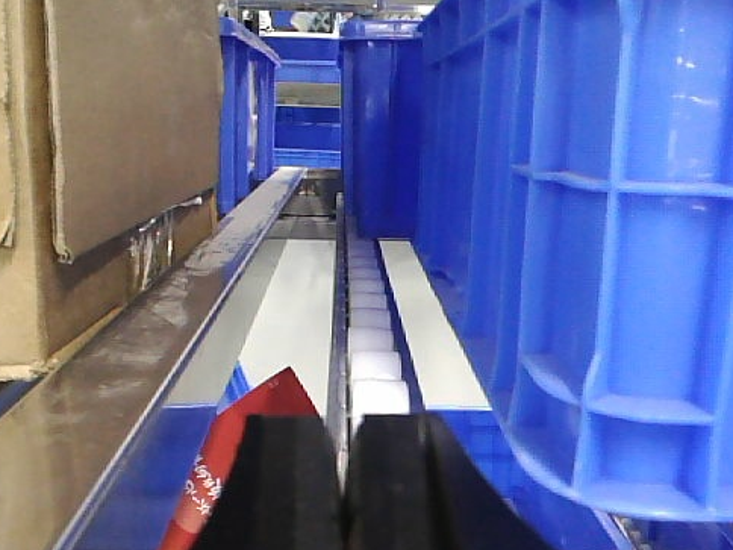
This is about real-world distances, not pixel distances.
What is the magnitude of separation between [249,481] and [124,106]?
0.294 metres

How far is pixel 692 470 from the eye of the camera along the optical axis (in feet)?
0.671

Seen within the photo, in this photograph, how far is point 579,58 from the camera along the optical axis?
0.208 meters

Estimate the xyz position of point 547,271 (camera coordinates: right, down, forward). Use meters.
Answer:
(0.055, -0.001, 0.230)

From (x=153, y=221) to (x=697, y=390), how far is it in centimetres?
29.4

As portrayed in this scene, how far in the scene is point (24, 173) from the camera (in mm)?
264

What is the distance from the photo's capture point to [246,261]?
1.493 feet

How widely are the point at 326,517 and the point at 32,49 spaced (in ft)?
0.781

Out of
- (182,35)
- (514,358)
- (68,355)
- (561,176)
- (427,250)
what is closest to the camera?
(561,176)

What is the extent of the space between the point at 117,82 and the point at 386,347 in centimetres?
17.5

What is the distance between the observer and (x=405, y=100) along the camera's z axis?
599 mm

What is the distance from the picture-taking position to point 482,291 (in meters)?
0.318

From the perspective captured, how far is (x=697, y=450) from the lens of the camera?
20.3 centimetres

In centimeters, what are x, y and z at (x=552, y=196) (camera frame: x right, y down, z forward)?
(5.5, -2.4, 22.5)

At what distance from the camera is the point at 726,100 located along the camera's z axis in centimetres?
18.3

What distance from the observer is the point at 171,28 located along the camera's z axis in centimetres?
42.8

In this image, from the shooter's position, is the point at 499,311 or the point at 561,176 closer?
the point at 561,176

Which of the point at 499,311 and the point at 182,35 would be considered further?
the point at 182,35

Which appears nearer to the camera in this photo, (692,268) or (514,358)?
(692,268)

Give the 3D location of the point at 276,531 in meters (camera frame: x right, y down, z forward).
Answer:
(-0.010, 0.028, 0.081)

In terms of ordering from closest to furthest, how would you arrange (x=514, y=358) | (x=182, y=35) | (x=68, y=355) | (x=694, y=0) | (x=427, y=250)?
(x=694, y=0) < (x=514, y=358) < (x=68, y=355) < (x=182, y=35) < (x=427, y=250)

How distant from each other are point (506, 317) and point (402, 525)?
18.3cm

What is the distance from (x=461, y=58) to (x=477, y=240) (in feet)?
0.390
